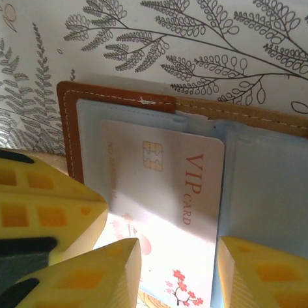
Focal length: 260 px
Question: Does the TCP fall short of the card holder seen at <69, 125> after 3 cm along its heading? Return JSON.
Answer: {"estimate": true}

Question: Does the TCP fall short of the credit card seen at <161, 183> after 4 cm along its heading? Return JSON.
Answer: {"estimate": false}

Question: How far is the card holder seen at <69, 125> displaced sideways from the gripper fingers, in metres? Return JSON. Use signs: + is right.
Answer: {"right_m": -0.050}

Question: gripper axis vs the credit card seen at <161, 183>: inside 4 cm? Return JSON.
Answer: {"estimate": true}

